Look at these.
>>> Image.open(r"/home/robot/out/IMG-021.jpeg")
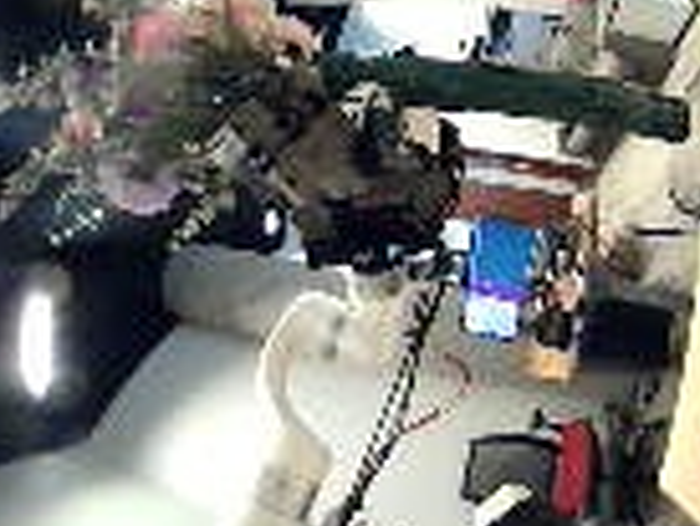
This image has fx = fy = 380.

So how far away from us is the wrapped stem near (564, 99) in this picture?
0.22 meters
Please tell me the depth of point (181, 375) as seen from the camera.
2.75 meters
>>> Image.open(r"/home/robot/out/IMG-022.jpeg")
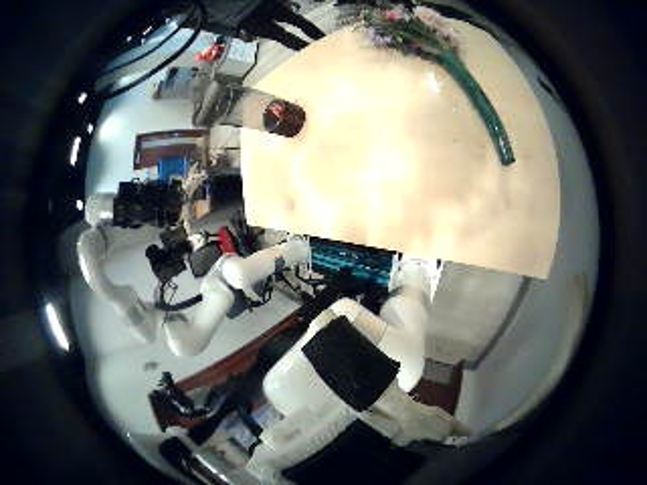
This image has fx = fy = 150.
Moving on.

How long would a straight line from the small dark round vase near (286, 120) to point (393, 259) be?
0.52 meters
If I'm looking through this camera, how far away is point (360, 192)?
0.38 meters
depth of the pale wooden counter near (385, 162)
0.32 meters
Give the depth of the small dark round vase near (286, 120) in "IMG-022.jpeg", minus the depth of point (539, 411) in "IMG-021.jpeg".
-1.47 meters
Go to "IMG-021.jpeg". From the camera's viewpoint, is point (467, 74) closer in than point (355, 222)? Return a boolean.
True
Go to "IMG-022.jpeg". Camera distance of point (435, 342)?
0.93 meters
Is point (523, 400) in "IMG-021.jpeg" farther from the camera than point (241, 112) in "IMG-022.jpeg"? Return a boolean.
True
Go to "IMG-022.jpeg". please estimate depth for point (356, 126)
0.33 meters
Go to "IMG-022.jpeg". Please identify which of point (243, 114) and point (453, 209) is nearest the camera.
Point (453, 209)
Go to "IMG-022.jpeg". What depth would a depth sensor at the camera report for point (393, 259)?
0.40 meters
